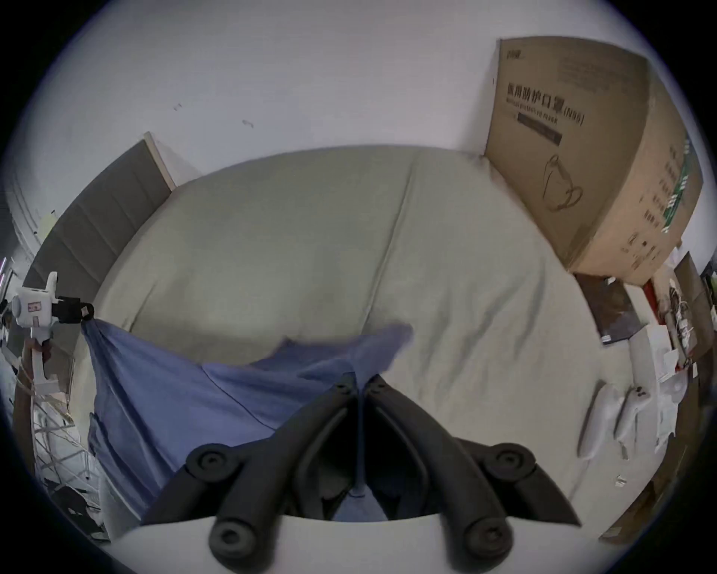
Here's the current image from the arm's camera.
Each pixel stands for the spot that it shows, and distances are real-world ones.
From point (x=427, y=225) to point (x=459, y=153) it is 493 mm.
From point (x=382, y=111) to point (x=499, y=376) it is 815 mm.
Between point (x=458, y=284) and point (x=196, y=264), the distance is 512 mm.
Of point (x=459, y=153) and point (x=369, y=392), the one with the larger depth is point (x=459, y=153).
